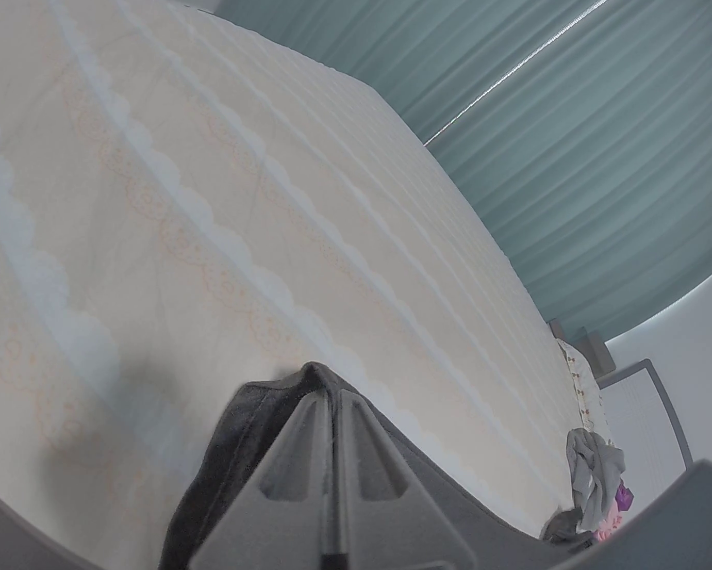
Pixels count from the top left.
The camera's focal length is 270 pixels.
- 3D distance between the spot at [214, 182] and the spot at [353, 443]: 14.2 centimetres
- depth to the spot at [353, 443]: 6.8 centimetres
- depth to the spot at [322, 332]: 14.1 centimetres
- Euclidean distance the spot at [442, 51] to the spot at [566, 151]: 79.9 centimetres
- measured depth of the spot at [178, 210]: 10.7 centimetres
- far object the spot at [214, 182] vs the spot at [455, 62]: the spot at [455, 62]
